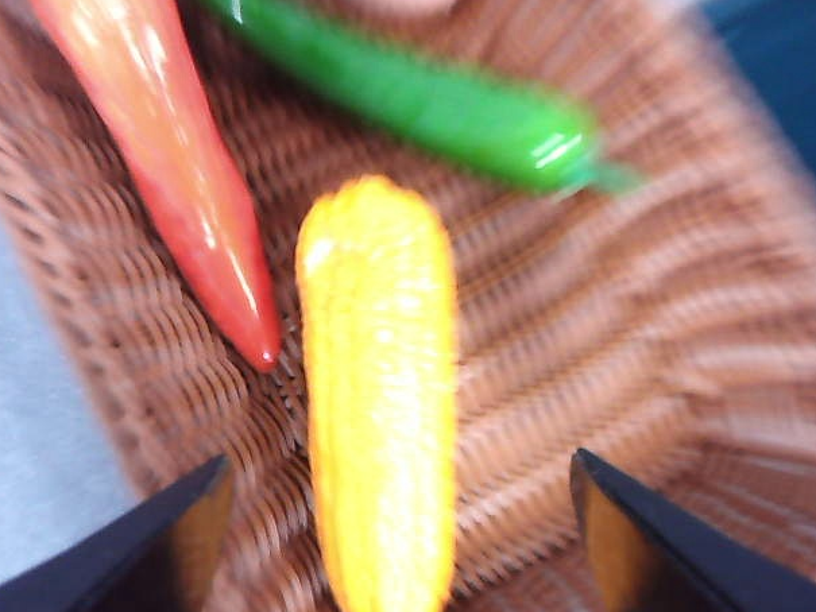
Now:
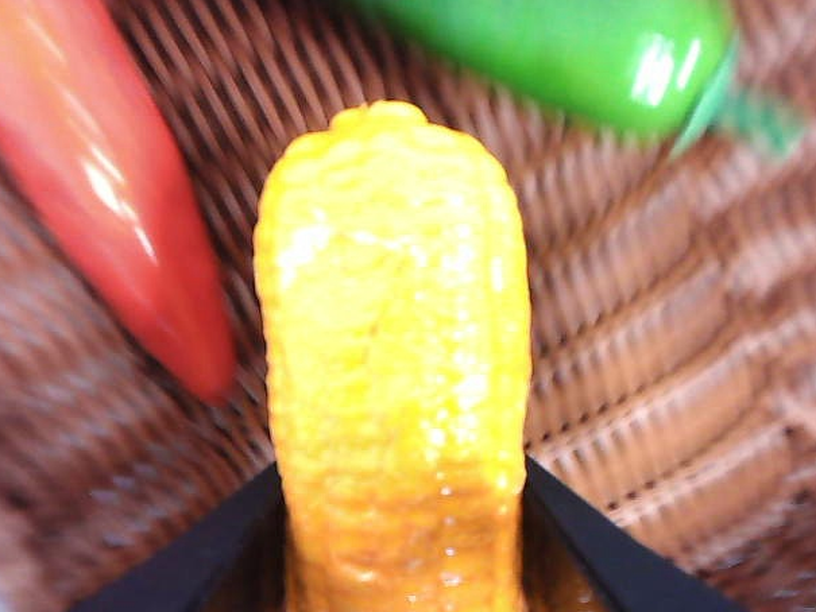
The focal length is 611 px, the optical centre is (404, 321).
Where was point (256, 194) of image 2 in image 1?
[297, 236]
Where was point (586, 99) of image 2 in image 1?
[508, 168]
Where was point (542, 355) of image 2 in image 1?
[489, 345]
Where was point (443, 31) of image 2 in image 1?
[418, 130]
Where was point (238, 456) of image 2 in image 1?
[279, 414]
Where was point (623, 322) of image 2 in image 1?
[550, 320]
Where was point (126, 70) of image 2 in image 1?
[222, 155]
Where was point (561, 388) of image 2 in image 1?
[509, 368]
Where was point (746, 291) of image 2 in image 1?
[630, 295]
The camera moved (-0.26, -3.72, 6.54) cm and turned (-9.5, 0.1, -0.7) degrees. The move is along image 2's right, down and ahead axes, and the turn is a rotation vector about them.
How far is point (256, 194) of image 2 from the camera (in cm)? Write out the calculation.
In image 1: (297, 236)
Lens distortion: small
With the camera's turn undone = (297, 236) rotated by (9.5, -0.1, 0.7) degrees = (294, 128)
Disparity in y = 128 - 194 = -66 px
Pixels from centre = 128 - 321 = -193 px
Depth = (focal length * move down - pixels from centre * move ahead) / disparity = (611 * (-3.72) - (-193) * 6.54) / (-66) = (-2272.92 - (-1262.22)) / (-66) = -1010.7 / (-66) = 15.3 cm
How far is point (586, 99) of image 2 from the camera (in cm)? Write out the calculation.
In image 1: (508, 168)
Lens distortion: small
With the camera's turn undone = (508, 168) rotated by (9.5, -0.1, 0.7) degrees = (516, 56)
Disparity in x = 516 - 586 = -70 px
Pixels from centre = 516 - 404 = 112 px
Depth = (focal length * move right - pixels from centre * move ahead) / disparity = (611 * (-0.26) - 112 * 6.54) / (-70) = (-158.86 - 732.48) / (-70) = -891.34 / (-70) = 12.7 cm
